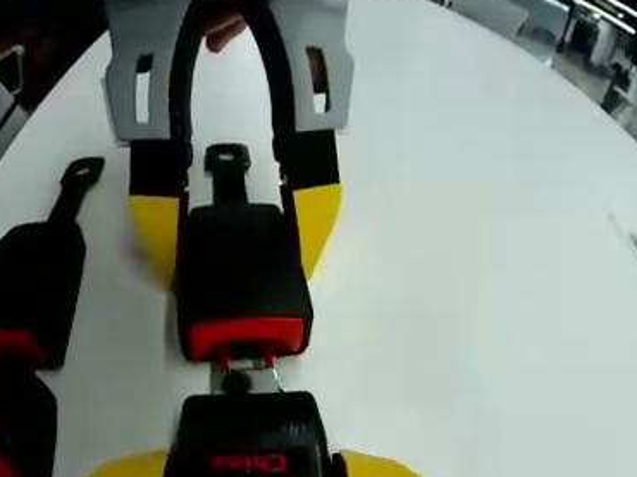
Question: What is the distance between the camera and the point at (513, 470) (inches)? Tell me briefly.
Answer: The camera is 5.2 in from the point at (513, 470).

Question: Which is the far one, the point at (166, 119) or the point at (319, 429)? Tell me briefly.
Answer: The point at (166, 119) is further away.

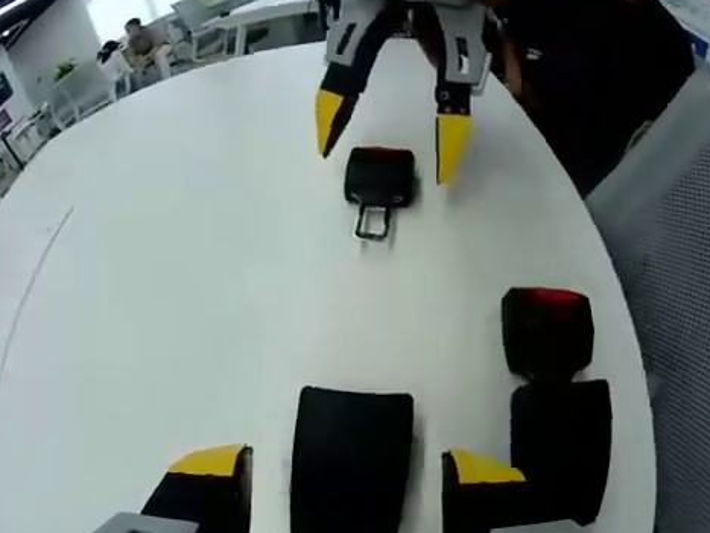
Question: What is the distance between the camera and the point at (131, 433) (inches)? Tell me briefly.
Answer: The camera is 5.8 in from the point at (131, 433).

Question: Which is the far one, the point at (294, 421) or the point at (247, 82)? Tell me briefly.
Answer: The point at (247, 82) is further away.

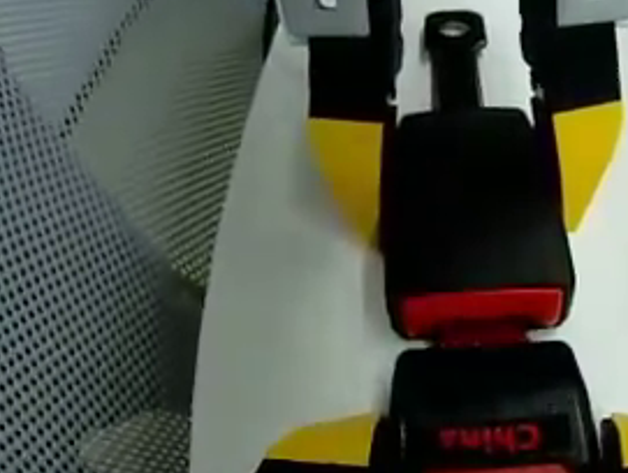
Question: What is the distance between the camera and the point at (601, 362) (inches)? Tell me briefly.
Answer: The camera is 5.0 in from the point at (601, 362).

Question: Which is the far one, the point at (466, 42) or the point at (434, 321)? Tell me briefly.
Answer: The point at (466, 42) is further away.

